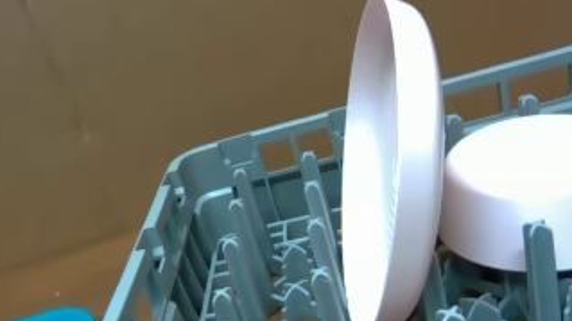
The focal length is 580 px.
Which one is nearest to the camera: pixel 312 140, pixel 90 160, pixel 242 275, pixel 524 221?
pixel 524 221

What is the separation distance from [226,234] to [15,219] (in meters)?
0.269

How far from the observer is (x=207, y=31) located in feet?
1.882

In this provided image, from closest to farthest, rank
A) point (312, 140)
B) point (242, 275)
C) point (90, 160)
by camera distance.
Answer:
1. point (242, 275)
2. point (312, 140)
3. point (90, 160)

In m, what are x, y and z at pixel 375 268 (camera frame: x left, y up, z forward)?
(-0.054, -0.066, 0.357)

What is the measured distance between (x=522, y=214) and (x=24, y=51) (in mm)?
468

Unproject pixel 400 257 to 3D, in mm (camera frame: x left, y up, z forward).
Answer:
(-48, -41, 249)

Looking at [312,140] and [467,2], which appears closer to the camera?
[312,140]

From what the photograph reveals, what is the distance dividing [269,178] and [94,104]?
211mm

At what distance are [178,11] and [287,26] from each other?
4.21 inches

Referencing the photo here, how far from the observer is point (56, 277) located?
580 mm

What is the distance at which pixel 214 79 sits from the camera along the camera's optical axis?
590 millimetres

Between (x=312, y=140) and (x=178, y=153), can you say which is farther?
(x=178, y=153)

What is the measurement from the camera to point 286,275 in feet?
1.445

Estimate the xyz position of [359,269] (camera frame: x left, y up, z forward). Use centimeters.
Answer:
(-4.6, -7.0, 37.0)

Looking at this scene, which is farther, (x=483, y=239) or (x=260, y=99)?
(x=260, y=99)

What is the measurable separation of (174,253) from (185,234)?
1.17 inches

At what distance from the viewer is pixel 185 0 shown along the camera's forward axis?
0.561 m

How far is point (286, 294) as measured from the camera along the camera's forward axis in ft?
1.311

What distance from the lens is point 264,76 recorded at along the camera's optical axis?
0.595 m

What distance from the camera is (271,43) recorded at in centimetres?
58.6

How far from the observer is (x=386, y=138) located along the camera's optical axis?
0.376 m

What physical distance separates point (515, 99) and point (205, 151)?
257 millimetres
